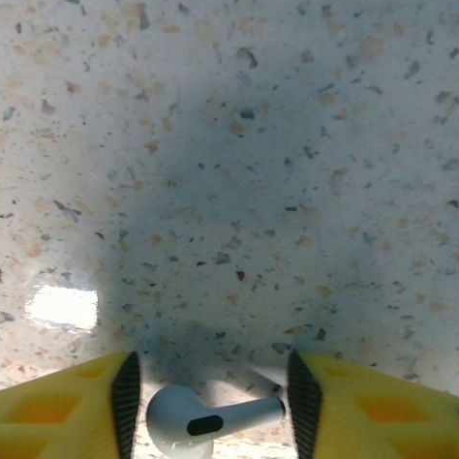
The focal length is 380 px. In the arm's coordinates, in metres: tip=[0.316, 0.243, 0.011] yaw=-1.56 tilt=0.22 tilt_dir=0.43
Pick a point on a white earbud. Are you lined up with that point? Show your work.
White earbud: pixel (187, 420)
Where the gripper would land: (213, 371)
Error right in the picture: about -0.005 m
Error up in the picture: about -0.004 m
Picture right, in the arm's axes = (cos(yaw), sin(yaw)) = (cos(-1.56), sin(-1.56)) = (0.011, -1.000)
Picture up, in the arm's axes = (-sin(yaw), cos(yaw)) = (1.000, 0.011)
Move = error right * picture right + error up * picture up = -0.005 * (0.011, -1.000) + (-0.004) * (1.000, 0.011) = (-0.004, 0.005) m
Target = tip + move = (0.316, 0.243) + (-0.004, 0.005) = (0.312, 0.248) m
Distance to move = sqrt((-0.004)^2 + 0.005^2) = 0.006 m
Lined up (within 0.02 m)? 0.006 < 0.02, so yes
